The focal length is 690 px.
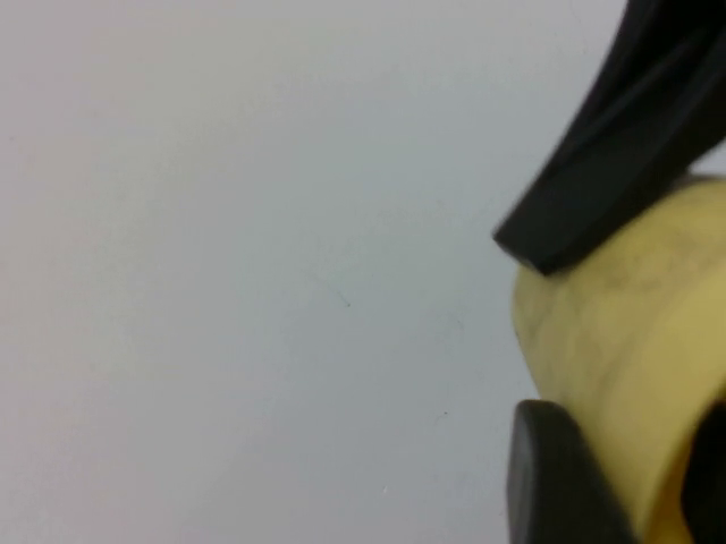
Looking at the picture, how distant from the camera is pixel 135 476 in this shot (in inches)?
17.71

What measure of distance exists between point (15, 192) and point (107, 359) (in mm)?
117

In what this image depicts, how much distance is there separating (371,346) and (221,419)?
0.113m

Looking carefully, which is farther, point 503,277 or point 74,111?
point 503,277

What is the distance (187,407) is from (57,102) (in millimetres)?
208

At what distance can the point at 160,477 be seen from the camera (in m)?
0.454

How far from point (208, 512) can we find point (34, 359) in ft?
0.489

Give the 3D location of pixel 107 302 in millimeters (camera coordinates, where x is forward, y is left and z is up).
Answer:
(440, 164, -15)

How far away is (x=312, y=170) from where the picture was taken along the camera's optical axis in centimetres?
46.9

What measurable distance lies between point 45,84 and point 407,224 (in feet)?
0.810

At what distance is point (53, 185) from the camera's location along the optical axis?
427 millimetres

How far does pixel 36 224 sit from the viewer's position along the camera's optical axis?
0.426 m

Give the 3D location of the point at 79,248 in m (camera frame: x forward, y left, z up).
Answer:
(0.433, 0.178, 0.019)

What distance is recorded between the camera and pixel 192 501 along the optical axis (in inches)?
18.10

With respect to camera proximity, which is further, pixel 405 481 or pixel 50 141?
pixel 405 481

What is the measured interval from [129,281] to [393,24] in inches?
9.72

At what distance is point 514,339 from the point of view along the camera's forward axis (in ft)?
1.696

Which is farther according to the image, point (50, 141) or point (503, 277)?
point (503, 277)

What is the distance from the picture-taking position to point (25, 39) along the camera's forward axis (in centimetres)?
41.8

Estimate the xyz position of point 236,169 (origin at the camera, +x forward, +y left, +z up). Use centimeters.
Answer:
(45.5, 8.5, 7.2)

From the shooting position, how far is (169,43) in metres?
0.439
